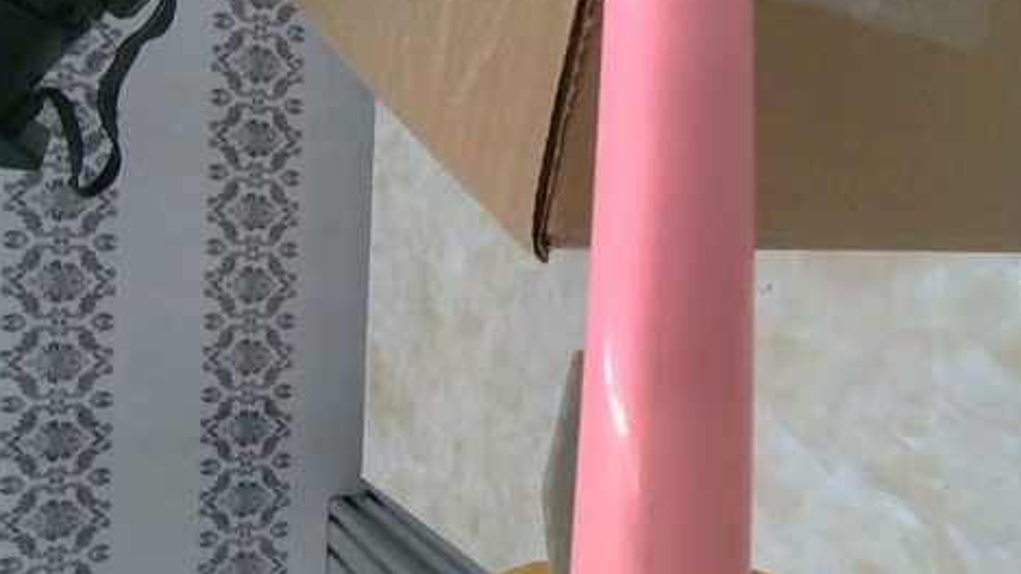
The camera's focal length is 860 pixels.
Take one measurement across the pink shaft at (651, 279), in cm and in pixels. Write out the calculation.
True size ≈ 1.2 cm
Edge pixels: (592, 276), (751, 286)
Size in pixels = √((751 - 592)² + (286 - 276)²) = 159 px
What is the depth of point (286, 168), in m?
0.71
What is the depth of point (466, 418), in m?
0.52
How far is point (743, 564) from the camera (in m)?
0.06
